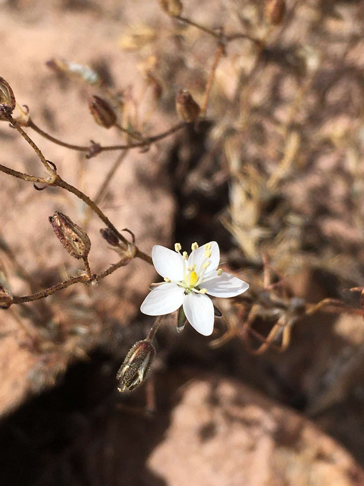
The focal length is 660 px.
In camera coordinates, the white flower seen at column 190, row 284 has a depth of 68mm.
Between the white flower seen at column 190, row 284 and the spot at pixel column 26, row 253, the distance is 38mm.
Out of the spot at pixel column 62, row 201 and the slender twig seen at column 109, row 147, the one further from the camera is the spot at pixel column 62, row 201.
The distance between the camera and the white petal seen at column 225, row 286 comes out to 68mm.
